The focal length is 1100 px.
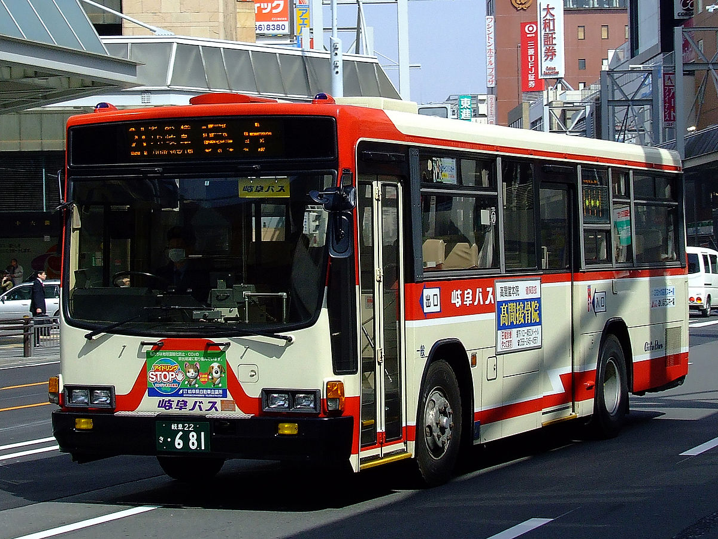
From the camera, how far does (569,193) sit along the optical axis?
11.3 metres

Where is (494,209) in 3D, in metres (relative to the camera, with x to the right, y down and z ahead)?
(1.21, -0.53, 9.77)

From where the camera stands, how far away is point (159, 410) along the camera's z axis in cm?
787

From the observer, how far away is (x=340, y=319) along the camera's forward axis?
7648 millimetres

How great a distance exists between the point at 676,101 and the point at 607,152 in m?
32.2

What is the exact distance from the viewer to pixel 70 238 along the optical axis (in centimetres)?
833

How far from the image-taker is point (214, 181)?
7918 millimetres

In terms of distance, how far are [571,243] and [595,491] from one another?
3389mm

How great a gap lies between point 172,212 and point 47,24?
54.3 ft

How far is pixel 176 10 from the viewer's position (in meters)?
38.2

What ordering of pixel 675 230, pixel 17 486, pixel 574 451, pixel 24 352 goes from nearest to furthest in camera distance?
pixel 17 486
pixel 574 451
pixel 675 230
pixel 24 352

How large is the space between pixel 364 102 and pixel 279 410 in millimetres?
2460

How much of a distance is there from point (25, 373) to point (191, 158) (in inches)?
571

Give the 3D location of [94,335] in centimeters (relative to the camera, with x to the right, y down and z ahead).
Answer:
(-194, 48, 805)

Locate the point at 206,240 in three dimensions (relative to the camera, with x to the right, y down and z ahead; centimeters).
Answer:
(-109, -21, 787)

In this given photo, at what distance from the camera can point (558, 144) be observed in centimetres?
1110

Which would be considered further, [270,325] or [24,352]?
[24,352]

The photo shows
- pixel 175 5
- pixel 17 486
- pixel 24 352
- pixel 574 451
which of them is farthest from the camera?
pixel 175 5

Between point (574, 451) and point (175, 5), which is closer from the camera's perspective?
point (574, 451)

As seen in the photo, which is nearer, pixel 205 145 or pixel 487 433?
pixel 205 145

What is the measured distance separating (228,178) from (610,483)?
13.0 feet

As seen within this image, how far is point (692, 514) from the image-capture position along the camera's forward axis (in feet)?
25.1

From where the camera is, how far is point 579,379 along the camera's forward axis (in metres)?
11.3
